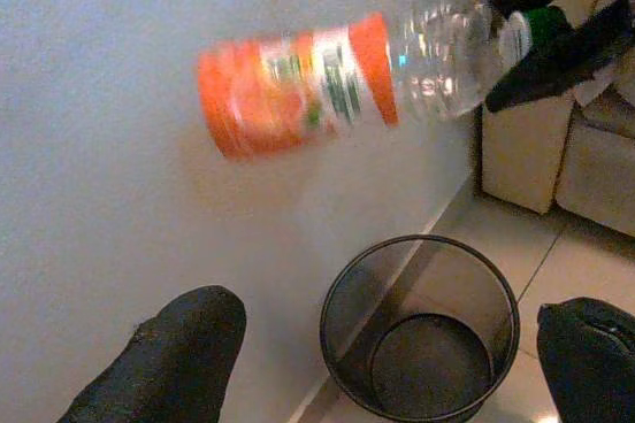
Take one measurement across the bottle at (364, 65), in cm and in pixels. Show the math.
True span ≈ 4.6 cm
Opposite edges: (356, 24), (375, 121)
Span in pixels = √((375 - 356)² + (121 - 24)²) = 99 px
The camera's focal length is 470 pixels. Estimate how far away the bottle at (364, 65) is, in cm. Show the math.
Depth = focal length × true span / span in pixels = 470 × 4.6 / 99 = 21.8 cm
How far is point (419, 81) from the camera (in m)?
0.231
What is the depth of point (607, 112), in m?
0.621
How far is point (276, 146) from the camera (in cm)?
25.0
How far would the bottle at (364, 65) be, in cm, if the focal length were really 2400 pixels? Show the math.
Depth = focal length × true span / span in pixels = 2400 × 4.6 / 99 = 111.5 cm
